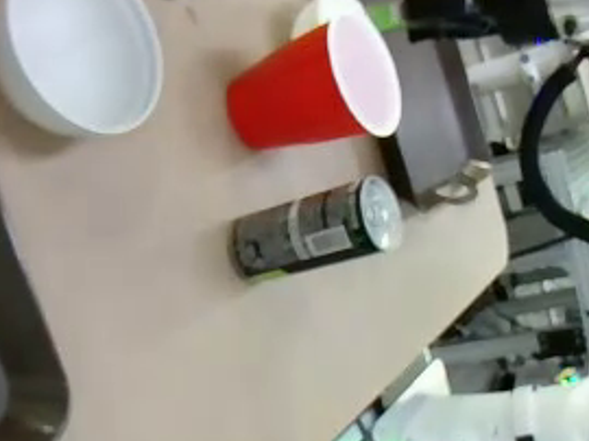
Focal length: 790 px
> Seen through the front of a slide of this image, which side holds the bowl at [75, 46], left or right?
left
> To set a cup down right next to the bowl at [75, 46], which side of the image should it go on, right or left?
left
